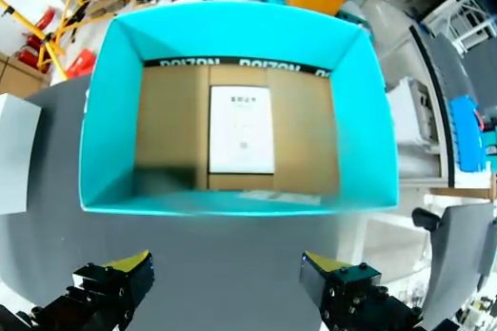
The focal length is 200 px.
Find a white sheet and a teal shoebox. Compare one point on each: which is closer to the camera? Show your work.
White sheet: pixel (240, 130), depth: about 34.7 cm
Teal shoebox: pixel (238, 27), depth: about 24.0 cm
Compare the depths: 24.0 < 34.7
Closer: teal shoebox
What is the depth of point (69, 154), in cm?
34.4
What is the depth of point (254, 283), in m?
0.35
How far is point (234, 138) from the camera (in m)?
0.35
